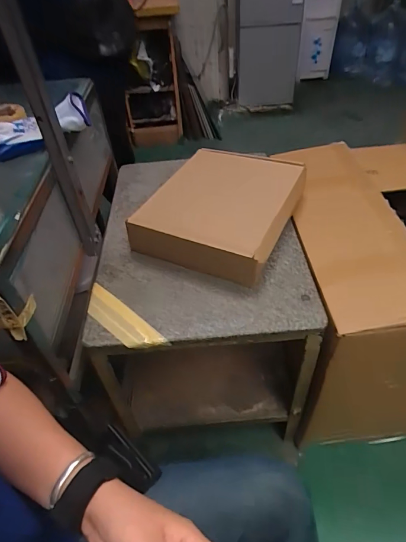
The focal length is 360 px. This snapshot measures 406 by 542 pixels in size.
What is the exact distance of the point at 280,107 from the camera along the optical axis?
2246 millimetres

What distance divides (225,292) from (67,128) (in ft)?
1.252

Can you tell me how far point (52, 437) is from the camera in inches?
14.03

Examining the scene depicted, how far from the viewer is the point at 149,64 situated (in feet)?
5.924

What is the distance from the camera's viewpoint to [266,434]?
3.140ft

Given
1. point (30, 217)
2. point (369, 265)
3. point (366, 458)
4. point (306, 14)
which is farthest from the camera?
point (306, 14)

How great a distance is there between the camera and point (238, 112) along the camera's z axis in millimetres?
2258

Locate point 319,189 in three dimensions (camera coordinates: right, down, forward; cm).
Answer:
(27.8, -19.3, 86.4)

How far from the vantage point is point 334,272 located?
664 mm

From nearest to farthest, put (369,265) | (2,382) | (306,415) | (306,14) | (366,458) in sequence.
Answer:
(2,382) → (369,265) → (306,415) → (366,458) → (306,14)

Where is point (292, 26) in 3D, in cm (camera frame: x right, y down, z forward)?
(50.0, -136.3, 202.9)

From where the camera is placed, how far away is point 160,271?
27.97 inches

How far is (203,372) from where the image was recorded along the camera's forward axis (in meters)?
1.043

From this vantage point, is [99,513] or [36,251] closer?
[99,513]

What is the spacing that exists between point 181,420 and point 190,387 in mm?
176

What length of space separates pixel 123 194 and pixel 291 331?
564mm

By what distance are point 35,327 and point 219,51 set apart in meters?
2.069

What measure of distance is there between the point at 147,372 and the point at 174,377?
3.24 inches

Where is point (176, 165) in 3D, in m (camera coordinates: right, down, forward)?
(-0.069, -0.269, 0.930)

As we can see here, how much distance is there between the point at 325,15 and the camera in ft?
7.281

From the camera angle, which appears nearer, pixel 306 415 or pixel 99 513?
pixel 99 513

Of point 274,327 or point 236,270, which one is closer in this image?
point 274,327

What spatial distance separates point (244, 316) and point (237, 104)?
6.693 ft
